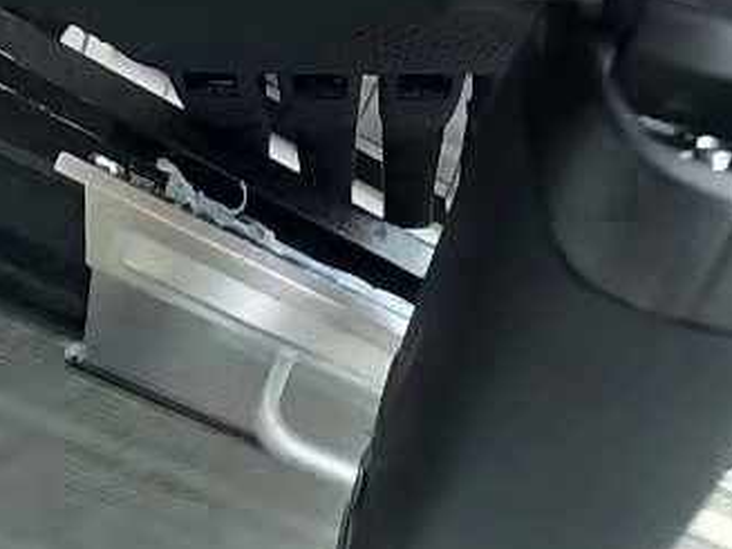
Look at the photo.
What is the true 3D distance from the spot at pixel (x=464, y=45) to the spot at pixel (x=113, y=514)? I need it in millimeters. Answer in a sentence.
In the real scene, the spot at pixel (x=464, y=45) and the spot at pixel (x=113, y=514) are separated by 720 mm, point to point.
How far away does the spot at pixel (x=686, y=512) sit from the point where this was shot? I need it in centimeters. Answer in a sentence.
The spot at pixel (x=686, y=512) lies at roughly 7.7 cm from the camera.
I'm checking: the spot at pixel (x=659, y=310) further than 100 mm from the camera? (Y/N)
N
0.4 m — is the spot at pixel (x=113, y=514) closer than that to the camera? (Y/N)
N
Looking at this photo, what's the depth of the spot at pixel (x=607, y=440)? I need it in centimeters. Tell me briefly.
The depth of the spot at pixel (x=607, y=440) is 7.1 cm.
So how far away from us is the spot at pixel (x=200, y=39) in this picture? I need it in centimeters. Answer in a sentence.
The distance between the lens and the spot at pixel (x=200, y=39) is 7.1 cm.
